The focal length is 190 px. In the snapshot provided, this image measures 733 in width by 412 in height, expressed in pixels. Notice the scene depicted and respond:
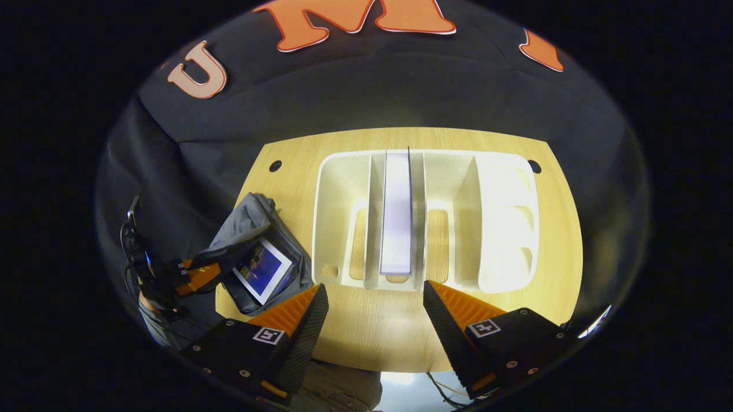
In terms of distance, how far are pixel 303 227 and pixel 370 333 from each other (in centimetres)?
34.5

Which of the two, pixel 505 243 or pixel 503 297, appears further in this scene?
pixel 503 297

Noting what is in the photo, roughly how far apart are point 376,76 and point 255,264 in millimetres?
620

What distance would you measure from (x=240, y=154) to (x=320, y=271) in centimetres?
81.7

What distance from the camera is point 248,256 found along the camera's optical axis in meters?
0.426

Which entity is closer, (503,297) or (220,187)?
(503,297)

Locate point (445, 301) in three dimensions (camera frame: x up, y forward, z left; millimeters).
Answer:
(-71, 98, -52)

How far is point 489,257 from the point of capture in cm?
20.9

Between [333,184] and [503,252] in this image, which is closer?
[503,252]

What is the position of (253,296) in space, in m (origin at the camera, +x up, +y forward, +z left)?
(-0.281, 0.379, 0.312)

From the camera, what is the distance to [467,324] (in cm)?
6.7

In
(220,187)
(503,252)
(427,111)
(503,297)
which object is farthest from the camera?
(220,187)

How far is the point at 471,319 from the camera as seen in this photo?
0.233ft

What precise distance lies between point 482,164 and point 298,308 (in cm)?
30.8

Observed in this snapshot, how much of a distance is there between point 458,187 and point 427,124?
288 mm

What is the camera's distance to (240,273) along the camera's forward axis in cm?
41.1

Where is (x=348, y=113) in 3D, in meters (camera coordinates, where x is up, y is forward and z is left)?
(0.316, 0.488, 0.055)

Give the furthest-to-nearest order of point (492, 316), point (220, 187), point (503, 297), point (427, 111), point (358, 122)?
point (220, 187) → point (358, 122) → point (427, 111) → point (503, 297) → point (492, 316)

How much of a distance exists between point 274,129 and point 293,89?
9.41 inches

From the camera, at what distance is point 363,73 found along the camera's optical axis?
0.321 m

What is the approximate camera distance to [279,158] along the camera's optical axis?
2.055 feet

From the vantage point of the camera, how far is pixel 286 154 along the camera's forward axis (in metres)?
0.626

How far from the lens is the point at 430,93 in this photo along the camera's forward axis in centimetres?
35.7
